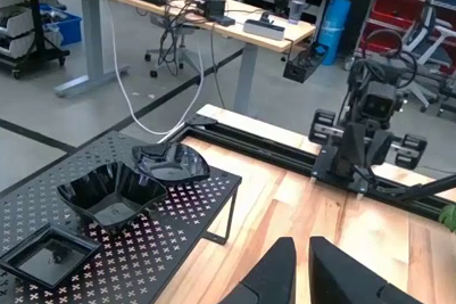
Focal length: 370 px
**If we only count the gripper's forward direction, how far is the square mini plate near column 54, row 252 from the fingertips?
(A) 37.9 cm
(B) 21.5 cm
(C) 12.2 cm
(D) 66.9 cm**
(B) 21.5 cm

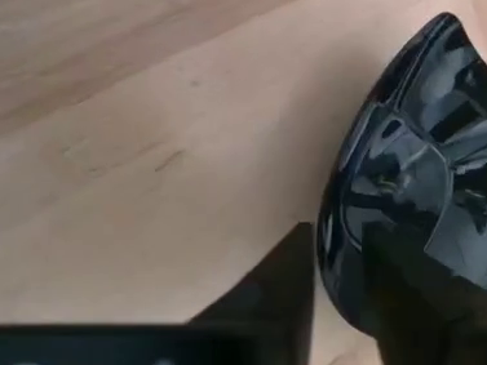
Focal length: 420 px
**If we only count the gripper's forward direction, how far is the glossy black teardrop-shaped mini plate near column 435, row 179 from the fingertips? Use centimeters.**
1.3 cm

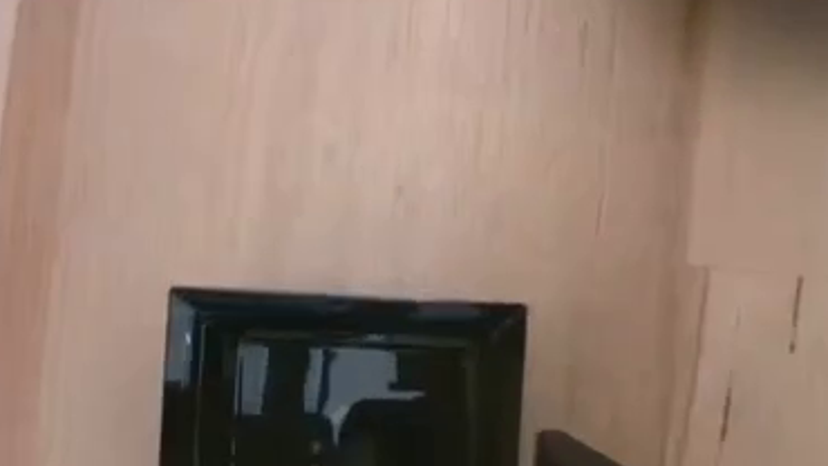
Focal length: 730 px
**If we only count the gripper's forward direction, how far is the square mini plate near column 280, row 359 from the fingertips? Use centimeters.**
0.7 cm

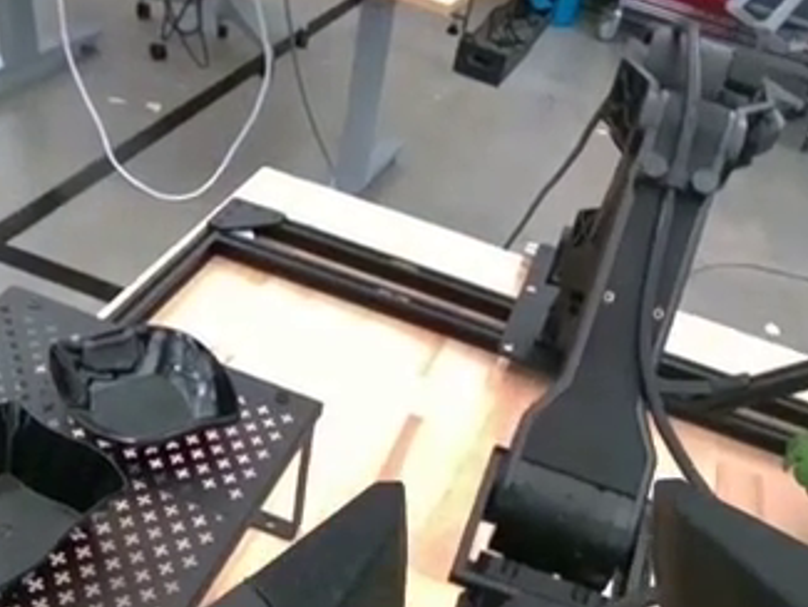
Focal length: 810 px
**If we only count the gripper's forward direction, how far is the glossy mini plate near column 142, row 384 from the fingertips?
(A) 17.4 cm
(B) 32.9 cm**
(B) 32.9 cm

